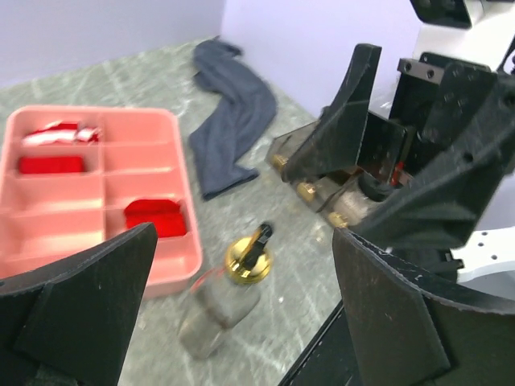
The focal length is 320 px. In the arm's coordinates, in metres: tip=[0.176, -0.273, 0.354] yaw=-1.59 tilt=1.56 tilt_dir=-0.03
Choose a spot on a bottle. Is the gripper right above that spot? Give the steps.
Bottle: pixel (233, 297)
Spot straight below the gripper: (175, 366)
Offset right in the picture ≈ 0.026 m
Offset up in the picture ≈ 0.018 m
Picture right, in the arm's axes = (cos(yaw), sin(yaw)) = (cos(-1.59), sin(-1.59)) = (-0.019, -1.000)
Picture up, in the arm's axes = (-sin(yaw), cos(yaw)) = (1.000, -0.019)
Move = offset right × picture right + offset up × picture up = 0.026 × (-0.019, -1.000) + 0.018 × (1.000, -0.019) = (0.018, -0.026) m
Goal = tip + move = (0.176, -0.273) + (0.018, -0.026) = (0.194, -0.299) m
Length of the move = √(0.018² + (-0.026)²) = 0.032 m
Lined up (within 0.02 m)? 0.032 ≥ 0.02, so no
